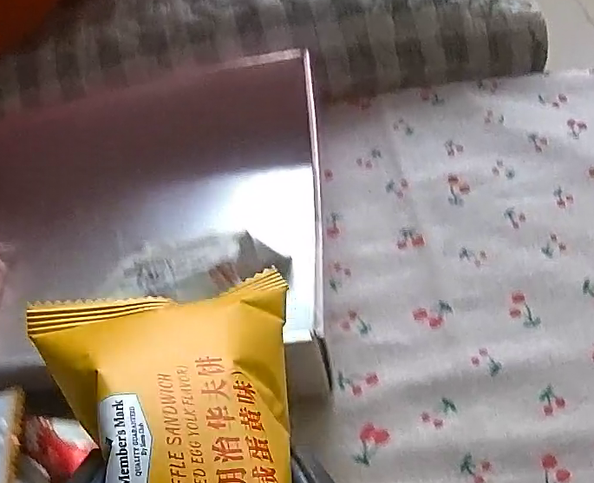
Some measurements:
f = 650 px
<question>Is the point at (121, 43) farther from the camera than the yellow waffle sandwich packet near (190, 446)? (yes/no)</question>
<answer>Yes.</answer>
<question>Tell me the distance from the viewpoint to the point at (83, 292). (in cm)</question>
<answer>33.1 centimeters.</answer>
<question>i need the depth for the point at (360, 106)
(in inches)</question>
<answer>15.3 inches.</answer>
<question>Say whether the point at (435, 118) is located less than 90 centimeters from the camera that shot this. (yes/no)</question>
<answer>Yes.</answer>
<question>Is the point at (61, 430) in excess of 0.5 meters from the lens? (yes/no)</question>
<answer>No.</answer>
